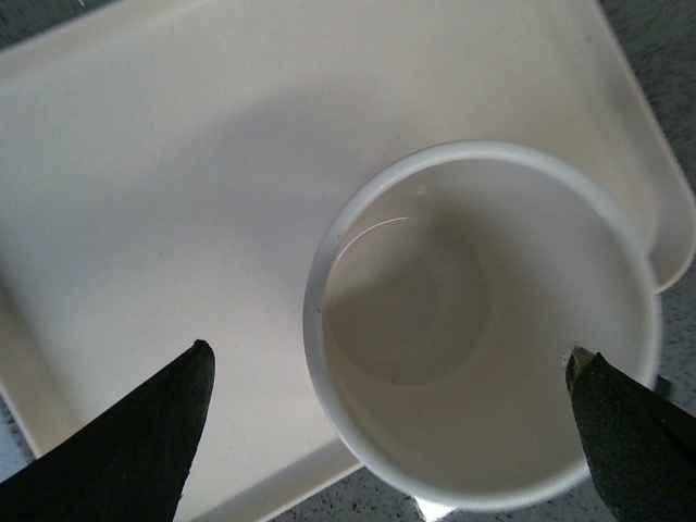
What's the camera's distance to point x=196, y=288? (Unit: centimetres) About 18.8 centimetres
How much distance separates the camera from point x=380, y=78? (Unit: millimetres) About 197 millimetres
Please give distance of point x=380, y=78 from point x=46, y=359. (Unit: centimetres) About 19.0 centimetres
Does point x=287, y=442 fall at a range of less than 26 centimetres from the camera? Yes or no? Yes
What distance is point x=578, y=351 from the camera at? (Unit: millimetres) About 97 millimetres
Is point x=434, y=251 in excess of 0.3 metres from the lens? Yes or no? No
